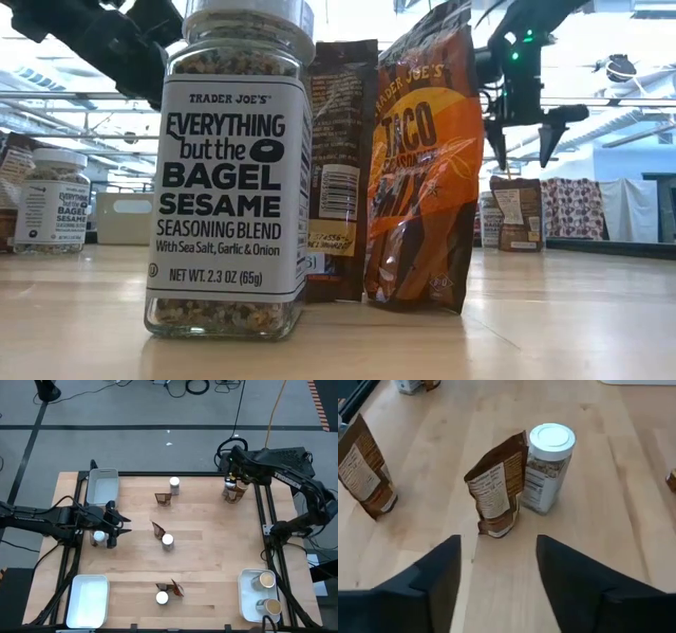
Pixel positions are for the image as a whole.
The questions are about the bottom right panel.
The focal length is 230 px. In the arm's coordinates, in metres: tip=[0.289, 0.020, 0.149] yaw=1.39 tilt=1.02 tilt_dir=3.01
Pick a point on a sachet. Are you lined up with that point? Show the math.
Sachet: at (496, 485)
Spot straight below the gripper: (498, 621)
Gap right in the picture ≈ 0.003 m
Gap up in the picture ≈ 0.103 m
Picture right, in the arm's axes = (cos(yaw), sin(yaw)) = (cos(1.39), sin(1.39)) = (0.180, 0.984)
Picture up, in the arm's axes = (-sin(yaw), cos(yaw)) = (-0.984, 0.180)
Move = gap right × picture right + gap up × picture up = 0.003 × (0.180, 0.984) + 0.103 × (-0.984, 0.180) = (-0.101, 0.021) m
Goal = tip + move = (0.289, 0.020) + (-0.101, 0.021) = (0.188, 0.041) m
Length of the move = √((-0.101)² + 0.021²) = 0.103 m
Lined up (within 0.02 m)? 0.103 ≥ 0.02, so no
